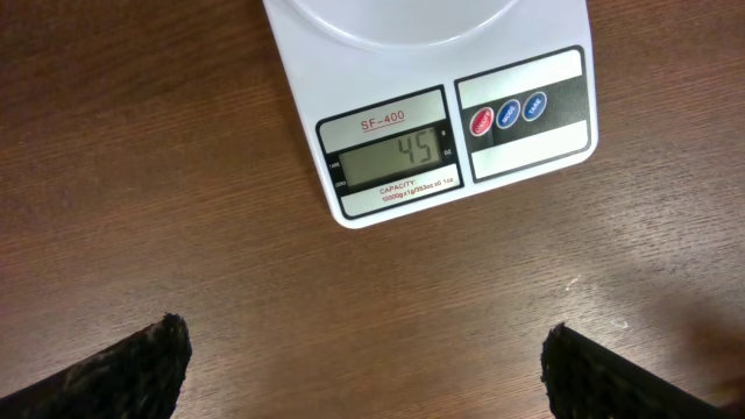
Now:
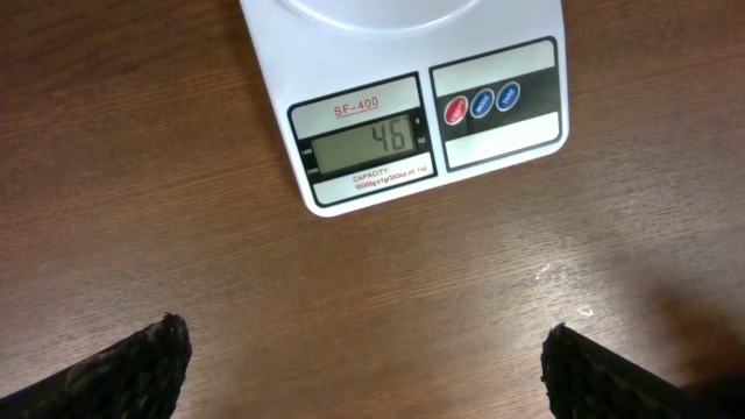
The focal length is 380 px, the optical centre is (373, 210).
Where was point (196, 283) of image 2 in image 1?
[228, 294]
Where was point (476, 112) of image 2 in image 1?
[502, 123]
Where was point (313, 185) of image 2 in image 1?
[341, 198]
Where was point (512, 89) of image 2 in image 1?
[539, 98]
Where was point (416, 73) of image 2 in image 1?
[441, 86]
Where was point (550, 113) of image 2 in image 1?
[577, 122]
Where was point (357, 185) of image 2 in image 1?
[384, 197]
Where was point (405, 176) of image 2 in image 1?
[432, 187]
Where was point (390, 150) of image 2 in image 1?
[416, 162]
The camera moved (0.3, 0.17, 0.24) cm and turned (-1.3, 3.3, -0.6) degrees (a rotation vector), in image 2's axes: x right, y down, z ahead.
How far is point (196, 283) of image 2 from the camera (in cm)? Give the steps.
In image 1: (228, 294)
Lens distortion: small
With the camera's turn undone = (228, 294) rotated by (1.3, -3.3, 0.6) degrees = (202, 285)
Shift in x = 202 − 196 = 6 px, too small to triangulate
Depth ≈ 22.2 cm
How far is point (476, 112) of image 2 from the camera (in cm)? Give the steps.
In image 1: (502, 123)
Lens distortion: small
With the camera's turn undone = (502, 123) rotated by (1.3, -3.3, 0.6) degrees = (480, 117)
Shift in y = 117 − 112 = 5 px, too small to triangulate
Depth ≈ 19.9 cm
